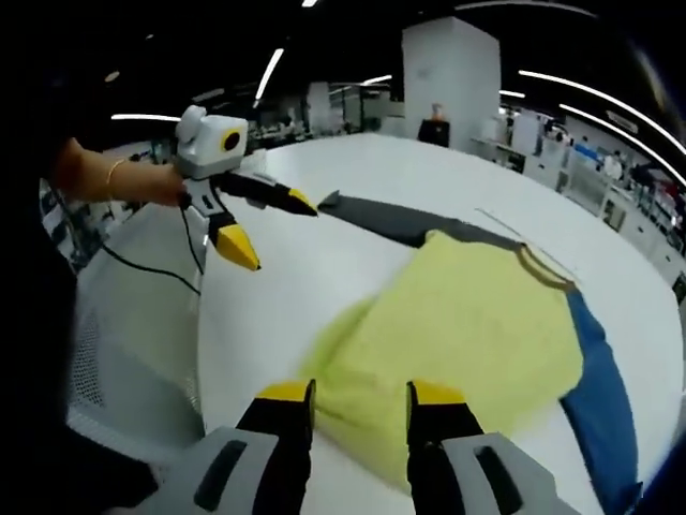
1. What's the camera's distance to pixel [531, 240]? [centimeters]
Approx. 34.6 cm.
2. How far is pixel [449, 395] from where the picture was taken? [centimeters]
Approx. 8.2 cm.
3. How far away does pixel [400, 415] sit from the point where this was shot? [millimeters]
Approx. 166 mm.
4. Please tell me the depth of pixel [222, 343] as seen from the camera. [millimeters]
Approx. 233 mm.
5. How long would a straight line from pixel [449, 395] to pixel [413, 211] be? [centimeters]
Approx. 40.7 cm.
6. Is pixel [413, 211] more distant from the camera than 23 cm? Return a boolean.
True
